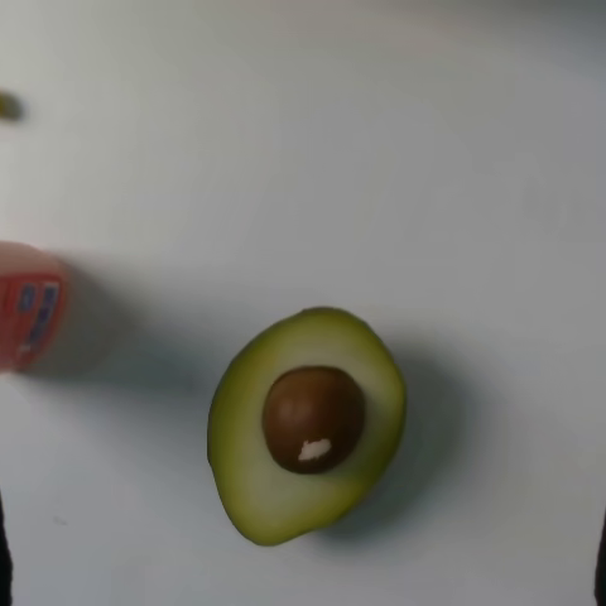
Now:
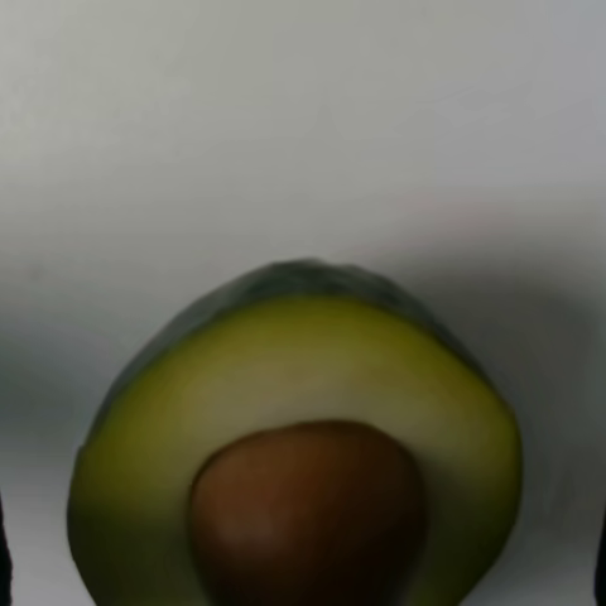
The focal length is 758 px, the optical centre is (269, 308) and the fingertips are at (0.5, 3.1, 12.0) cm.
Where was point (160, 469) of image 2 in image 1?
[256, 387]
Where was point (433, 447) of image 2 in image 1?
[370, 389]
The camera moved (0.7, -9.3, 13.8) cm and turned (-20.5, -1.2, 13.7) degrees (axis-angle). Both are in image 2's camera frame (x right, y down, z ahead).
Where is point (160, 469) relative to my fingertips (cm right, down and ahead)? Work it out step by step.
In image 1: (256, 387)
Lens distortion: small
Without the rotation = (256, 387) rotated by (20.5, 1.2, -13.7) degrees = (258, 113)
Shift in y = 113 - 469 = -356 px
Pixels from centre = 113 - 308 = -195 px
Depth = (focal length * move down - pixels from centre * move ahead) / shift = (758 * (-9.3) - (-195) * 13.8) / (-356) = (-7049.4 - (-2691)) / (-356) = -4358.4 / (-356) = 12.2 cm
Right of the camera = (x - centre x) * depth / focal length = (160 - 269) * 12.2 / 758 = -1.8 cm
Down from the camera = (y - centre y) * depth / focal length = (469 - 308) * 12.2 / 758 = 2.6 cm
From the fingertips = (right, down, depth) - fingertips = (-1.8, 2.6, 12.2) - (0.5, 3.1, 12.0) = (-2.3, -0.5, 0.2) cm
Between the fingers? maybe
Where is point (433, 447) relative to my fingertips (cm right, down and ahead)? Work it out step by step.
In image 1: (370, 389)
Lens distortion: small
Without the rotation = (370, 389) rotated by (20.5, 1.2, -13.7) degrees = (373, 86)
Shift in y = 86 - 447 = -361 px
Pixels from centre = 86 - 308 = -222 px
Depth = (focal length * move down - pixels from centre * move ahead) / shift = (758 * (-9.3) - (-222) * 13.8) / (-361) = (-7049.4 - (-3063.6)) / (-361) = -3985.8 / (-361) = 11.0 cm
Right of the camera = (x - centre x) * depth / focal length = (433 - 269) * 11.0 / 758 = 2.4 cm
Down from the camera = (y - centre y) * depth / focal length = (447 - 308) * 11.0 / 758 = 2.0 cm
From the fingertips = (right, down, depth) - fingertips = (2.4, 2.0, 11.0) - (0.5, 3.1, 12.0) = (1.9, -1.1, -1.0) cm
Between the fingers? maybe
